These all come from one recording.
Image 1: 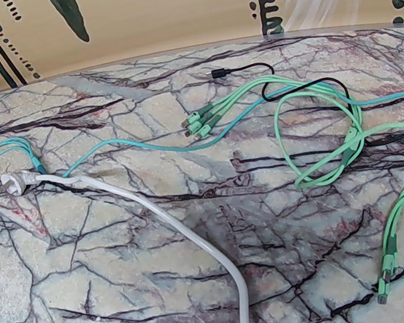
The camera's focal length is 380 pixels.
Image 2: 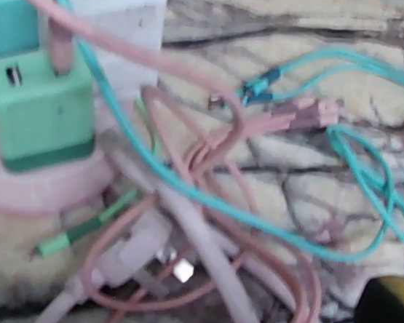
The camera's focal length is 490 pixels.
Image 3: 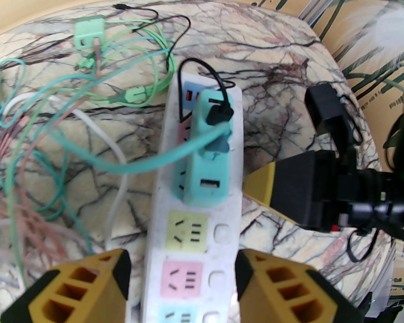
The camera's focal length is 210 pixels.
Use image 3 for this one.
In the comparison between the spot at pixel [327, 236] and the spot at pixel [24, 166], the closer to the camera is the spot at pixel [24, 166].
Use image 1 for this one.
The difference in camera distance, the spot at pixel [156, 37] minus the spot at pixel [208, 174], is 0.161 m.
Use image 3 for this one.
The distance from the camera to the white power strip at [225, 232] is 0.168 m.
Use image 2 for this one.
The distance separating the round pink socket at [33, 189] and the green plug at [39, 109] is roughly 0.044 m.
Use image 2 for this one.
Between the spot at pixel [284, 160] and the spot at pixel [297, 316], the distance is 0.097 m.
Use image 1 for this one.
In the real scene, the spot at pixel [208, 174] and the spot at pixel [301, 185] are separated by 0.090 m, point to point.
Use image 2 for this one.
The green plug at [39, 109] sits 0.174 m from the camera.
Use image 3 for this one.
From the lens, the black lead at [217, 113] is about 0.130 m away.
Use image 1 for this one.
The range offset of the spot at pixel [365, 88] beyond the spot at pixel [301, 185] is 0.055 m.
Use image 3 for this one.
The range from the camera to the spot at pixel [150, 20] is 0.261 m.
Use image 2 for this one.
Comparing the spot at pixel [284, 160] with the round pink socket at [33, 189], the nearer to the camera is the round pink socket at [33, 189].
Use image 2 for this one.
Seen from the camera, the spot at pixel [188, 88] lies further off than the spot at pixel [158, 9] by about 0.089 m.
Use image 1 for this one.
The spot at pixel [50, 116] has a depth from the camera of 0.484 m.
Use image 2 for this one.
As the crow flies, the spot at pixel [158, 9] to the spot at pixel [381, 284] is 0.150 m.
